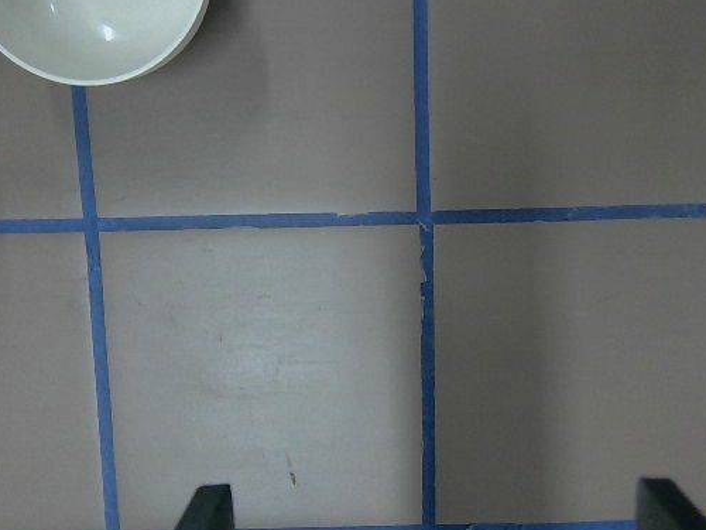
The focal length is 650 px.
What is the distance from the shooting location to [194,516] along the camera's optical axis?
13.1 centimetres

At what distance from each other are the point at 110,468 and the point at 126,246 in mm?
172

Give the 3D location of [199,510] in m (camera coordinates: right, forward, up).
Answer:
(-0.031, 0.134, -0.050)

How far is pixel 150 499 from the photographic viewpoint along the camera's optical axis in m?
0.51

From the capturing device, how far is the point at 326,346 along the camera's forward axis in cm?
49.0

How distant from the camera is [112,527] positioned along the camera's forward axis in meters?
0.52

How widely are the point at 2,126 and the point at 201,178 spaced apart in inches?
5.79

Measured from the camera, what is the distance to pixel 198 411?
500 mm

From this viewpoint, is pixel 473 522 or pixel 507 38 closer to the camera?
pixel 507 38

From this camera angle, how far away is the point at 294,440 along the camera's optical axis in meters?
0.50

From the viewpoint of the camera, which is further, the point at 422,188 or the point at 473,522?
the point at 473,522

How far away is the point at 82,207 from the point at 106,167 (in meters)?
0.03

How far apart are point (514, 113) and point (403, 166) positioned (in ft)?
0.29

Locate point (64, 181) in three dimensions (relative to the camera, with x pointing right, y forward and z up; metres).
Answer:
(-0.208, 0.481, 0.060)

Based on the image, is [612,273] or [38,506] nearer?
[612,273]

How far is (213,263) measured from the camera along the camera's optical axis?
48.4cm

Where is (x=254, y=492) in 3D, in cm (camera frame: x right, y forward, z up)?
(-7.5, 50.7, -17.4)

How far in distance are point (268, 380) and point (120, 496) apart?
148 millimetres

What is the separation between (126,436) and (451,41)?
1.237ft

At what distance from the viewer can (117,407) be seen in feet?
1.65

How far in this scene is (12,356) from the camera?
500mm
